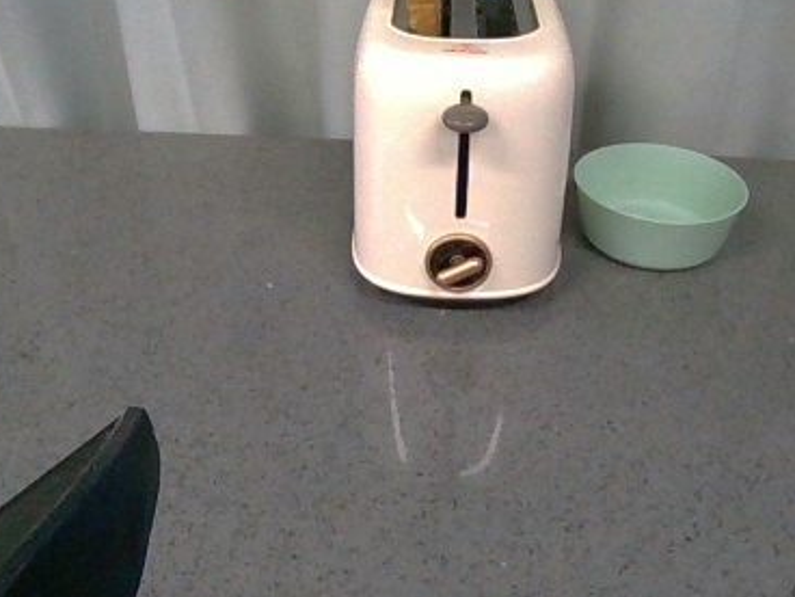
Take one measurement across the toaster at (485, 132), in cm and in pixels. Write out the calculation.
Physical size ≈ 12.2 cm
Endpoints: (354, 131), (568, 134)
Size in pixels = √((568 − 354)² + (134 − 131)²) = 214 px
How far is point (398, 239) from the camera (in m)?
0.513
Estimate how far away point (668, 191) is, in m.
0.664
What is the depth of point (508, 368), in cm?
50.0
